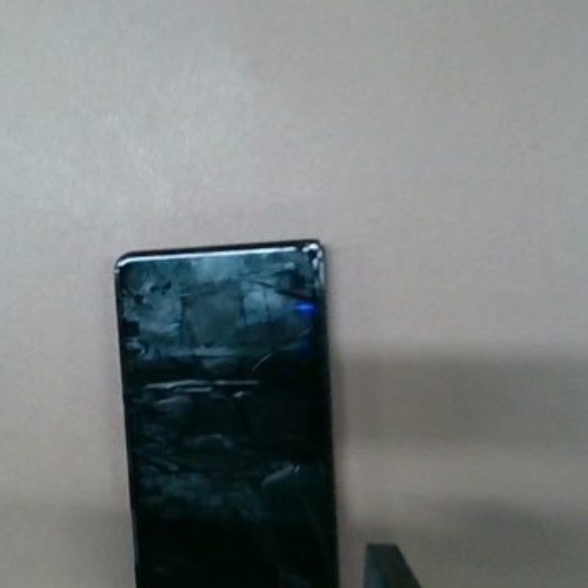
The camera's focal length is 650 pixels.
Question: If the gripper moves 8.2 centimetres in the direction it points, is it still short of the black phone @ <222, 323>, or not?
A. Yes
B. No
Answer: B

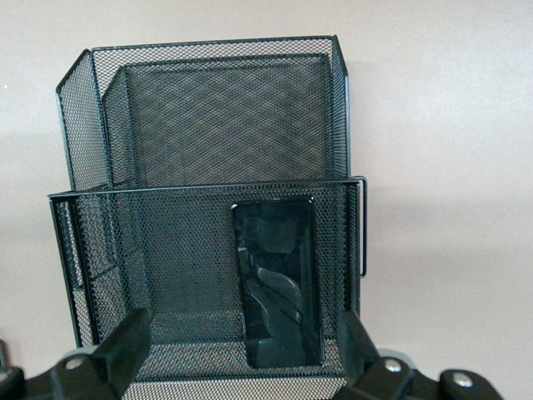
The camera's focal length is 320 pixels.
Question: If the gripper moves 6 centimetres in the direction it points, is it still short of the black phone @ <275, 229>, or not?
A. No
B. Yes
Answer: B

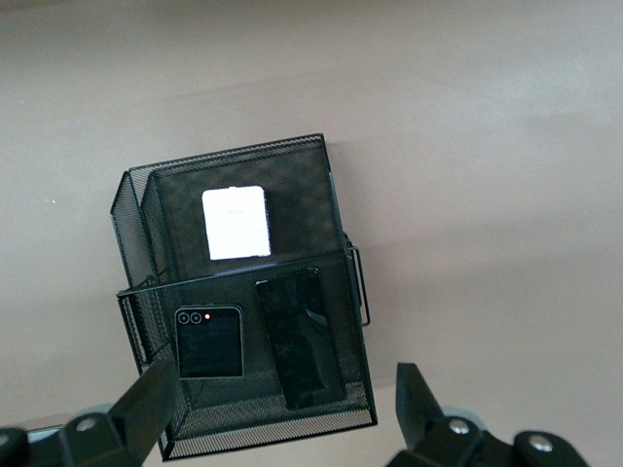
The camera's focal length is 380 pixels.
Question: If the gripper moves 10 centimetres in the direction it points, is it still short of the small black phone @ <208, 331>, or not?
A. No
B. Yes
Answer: B

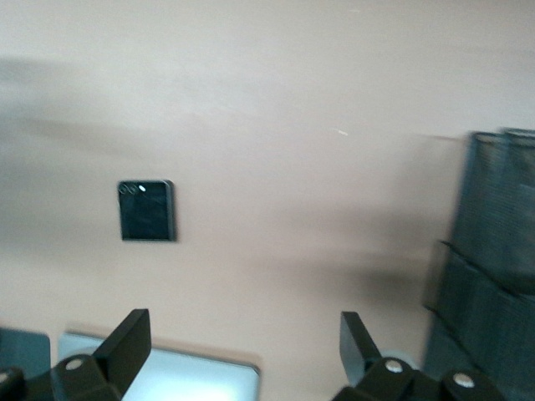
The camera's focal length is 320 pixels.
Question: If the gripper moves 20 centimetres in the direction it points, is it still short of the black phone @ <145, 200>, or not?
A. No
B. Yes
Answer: B

